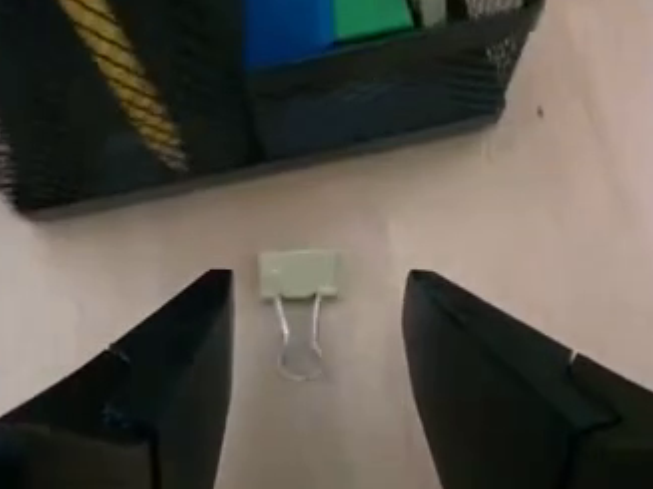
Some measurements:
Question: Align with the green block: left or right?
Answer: right

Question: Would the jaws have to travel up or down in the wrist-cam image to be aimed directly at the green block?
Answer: up

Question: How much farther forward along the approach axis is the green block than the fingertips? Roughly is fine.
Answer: ~0.06 m

